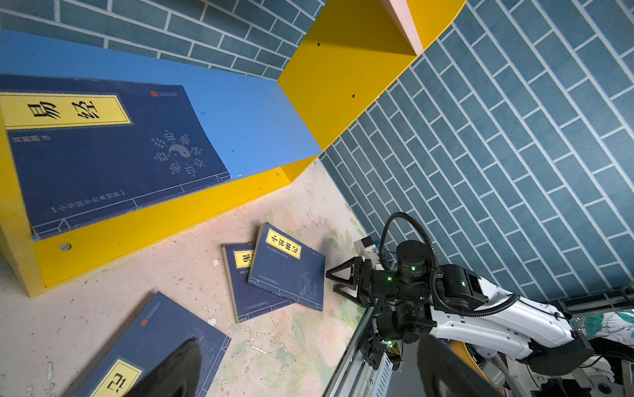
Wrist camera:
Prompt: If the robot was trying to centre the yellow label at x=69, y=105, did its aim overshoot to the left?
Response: no

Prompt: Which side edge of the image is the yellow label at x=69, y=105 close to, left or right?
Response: left

